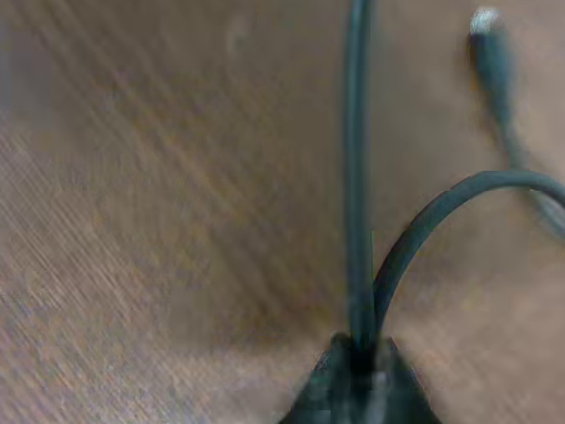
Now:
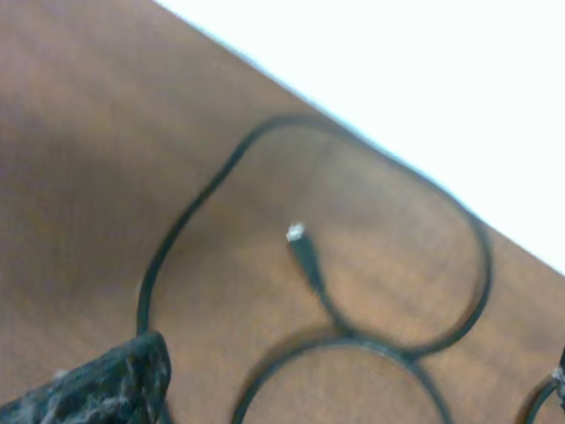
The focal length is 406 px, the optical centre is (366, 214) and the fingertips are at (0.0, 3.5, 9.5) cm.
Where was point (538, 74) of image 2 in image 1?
out of view
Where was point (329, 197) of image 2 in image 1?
out of view
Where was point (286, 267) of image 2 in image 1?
[458, 70]
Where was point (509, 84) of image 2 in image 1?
out of view
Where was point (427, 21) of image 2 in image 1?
out of view
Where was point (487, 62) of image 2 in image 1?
out of view
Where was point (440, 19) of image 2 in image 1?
out of view
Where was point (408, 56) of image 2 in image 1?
out of view
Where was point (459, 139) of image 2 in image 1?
out of view
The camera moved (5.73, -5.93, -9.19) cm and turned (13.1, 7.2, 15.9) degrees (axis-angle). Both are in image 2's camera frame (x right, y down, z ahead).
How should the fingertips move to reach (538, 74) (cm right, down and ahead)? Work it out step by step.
In image 1: out of view, so can't triangulate
Estimated depth ≈ 24.4 cm
Right of the camera = (x − centre x) × depth / focal length = (538 − 366) × 24.4 / 406 = 10.3 cm
Down from the camera = (y − centre y) × depth / focal length = (74 − 214) × 24.4 / 406 = -8.4 cm
Offset = (right, down, depth) − fingertips = (10.3, -8.4, 24.4) − (0.0, 3.5, 9.5) = (10.3, -11.9, 14.9) cm
Is that point where the fingertips would close? no
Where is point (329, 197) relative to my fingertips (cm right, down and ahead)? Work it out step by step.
In image 1: out of view, so can't triangulate
Estimated depth ≈ 30.2 cm
Right of the camera = (x − centre x) × depth / focal length = (329 − 366) × 30.2 / 406 = -2.8 cm
Down from the camera = (y − centre y) × depth / focal length = (197 − 214) × 30.2 / 406 = -1.3 cm
Offset = (right, down, depth) − fingertips = (-2.8, -1.3, 30.2) − (0.0, 3.5, 9.5) = (-2.8, -4.8, 20.7) cm
Is that point where the fingertips would close? no
